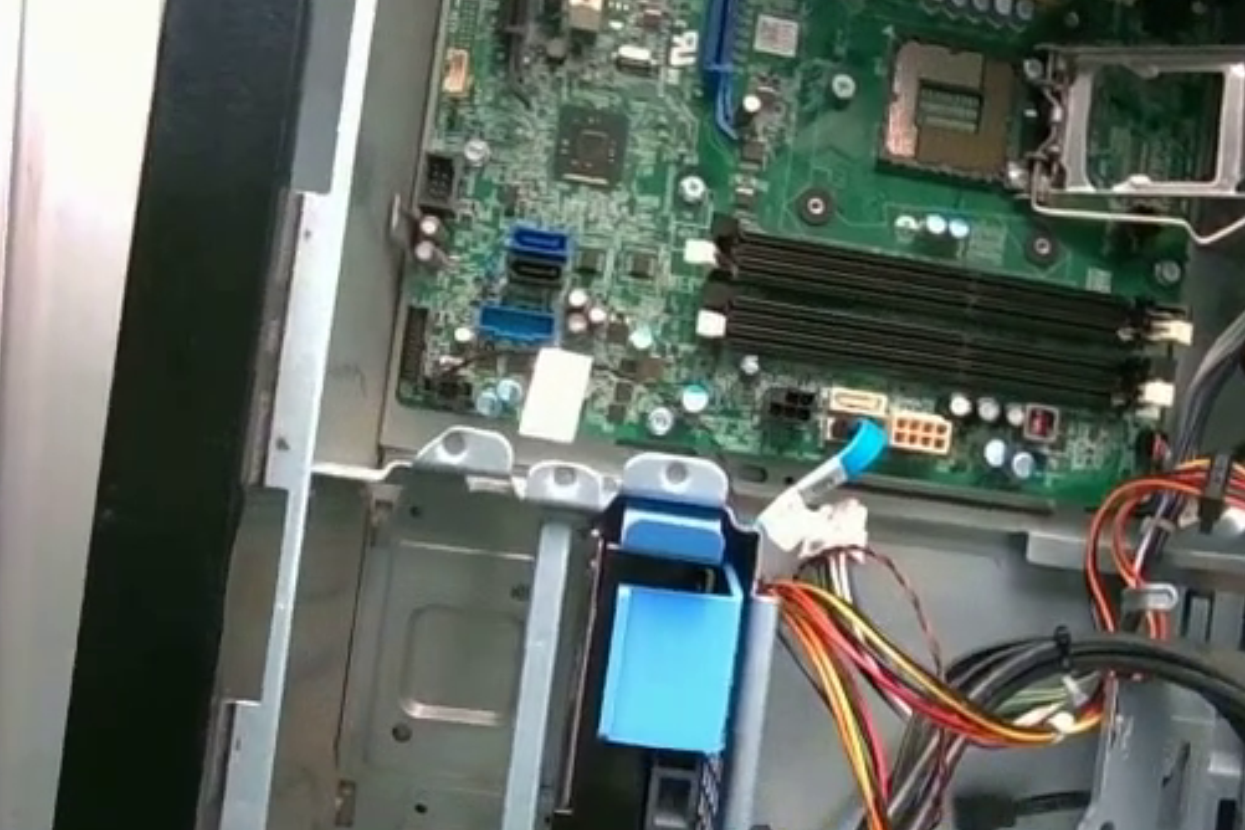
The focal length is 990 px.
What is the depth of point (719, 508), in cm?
16.1
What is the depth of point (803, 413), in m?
0.295
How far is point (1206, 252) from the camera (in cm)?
33.1
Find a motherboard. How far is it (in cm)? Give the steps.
Position in the image: (739, 130)
Endpoints: (434, 107), (1151, 200)
Size in pixels = √((1151 - 434)² + (200 - 107)²) = 723 px
Physical size ≈ 22.2 cm
Depth = focal length × physical size / size in pixels = 990 × 22.2 / 723 = 30.4 cm
